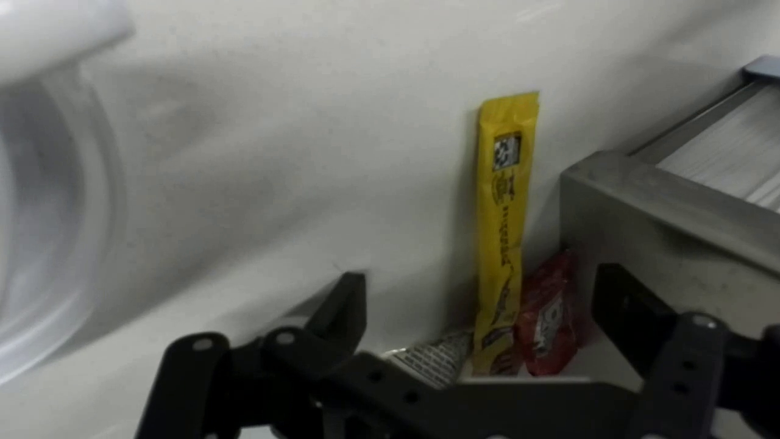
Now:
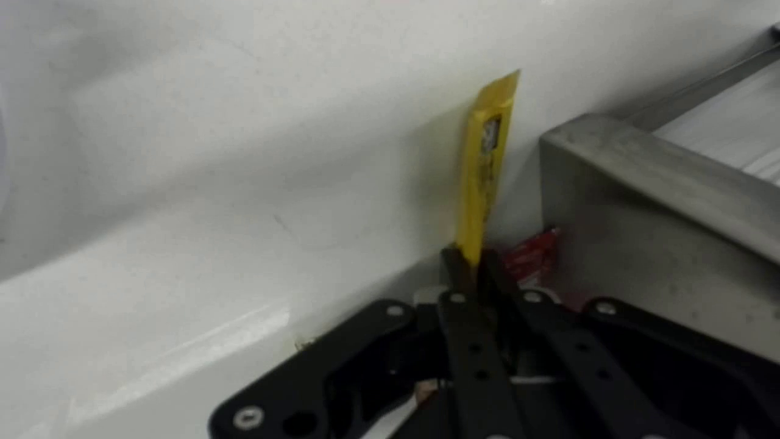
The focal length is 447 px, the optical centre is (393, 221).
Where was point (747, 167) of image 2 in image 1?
[749, 196]
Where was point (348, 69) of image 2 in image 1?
[409, 124]
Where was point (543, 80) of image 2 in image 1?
[568, 124]
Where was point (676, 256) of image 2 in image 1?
[704, 281]
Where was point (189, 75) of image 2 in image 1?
[272, 138]
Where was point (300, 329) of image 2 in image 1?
hidden
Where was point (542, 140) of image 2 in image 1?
[563, 177]
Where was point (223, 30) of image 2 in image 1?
[305, 95]
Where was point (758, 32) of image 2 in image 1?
[730, 74]
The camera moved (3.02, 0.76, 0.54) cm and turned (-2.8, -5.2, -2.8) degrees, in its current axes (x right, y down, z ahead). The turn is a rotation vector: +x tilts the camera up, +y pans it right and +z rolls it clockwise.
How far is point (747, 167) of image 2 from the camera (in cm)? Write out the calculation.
Match in image 1: (749, 196)
Lens distortion: small
Corrected for the turn = (749, 196) rotated by (2.8, 5.2, 2.8) degrees = (823, 191)
Shift in x = 823 - 747 = 76 px
Pixels from centre = 823 - 393 = 430 px
Depth = (focal length · move right - pixels from centre · move ahead) / shift = (447 · 3.02 - 430 · 0.54) / 76 = (1349.94 - 232.2) / 76 = 1117.74 / 76 = 14.7 cm
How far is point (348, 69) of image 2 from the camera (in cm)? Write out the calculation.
Match in image 1: (409, 124)
Lens distortion: small
Corrected for the turn = (409, 124) rotated by (2.8, 5.2, 2.8) degrees = (456, 102)
Shift in x = 456 - 348 = 108 px
Pixels from centre = 456 - 393 = 63 px
Depth = (focal length · move right - pixels from centre · move ahead) / shift = (447 · 3.02 - 63 · 0.54) / 108 = (1349.94 - 34.02) / 108 = 1315.92 / 108 = 12.2 cm
